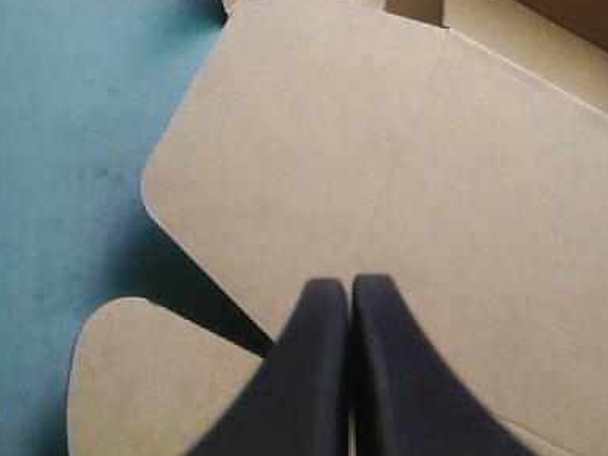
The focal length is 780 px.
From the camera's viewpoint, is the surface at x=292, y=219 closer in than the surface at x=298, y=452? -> No
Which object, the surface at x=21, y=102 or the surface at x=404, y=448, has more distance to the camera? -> The surface at x=21, y=102
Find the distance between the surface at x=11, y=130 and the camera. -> 37.5 centimetres
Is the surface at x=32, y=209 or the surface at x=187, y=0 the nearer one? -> The surface at x=32, y=209
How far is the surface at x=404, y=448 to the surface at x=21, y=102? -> 35.0 centimetres
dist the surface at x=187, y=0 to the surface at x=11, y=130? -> 13.7 centimetres
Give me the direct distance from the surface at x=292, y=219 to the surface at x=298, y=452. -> 21.6 centimetres
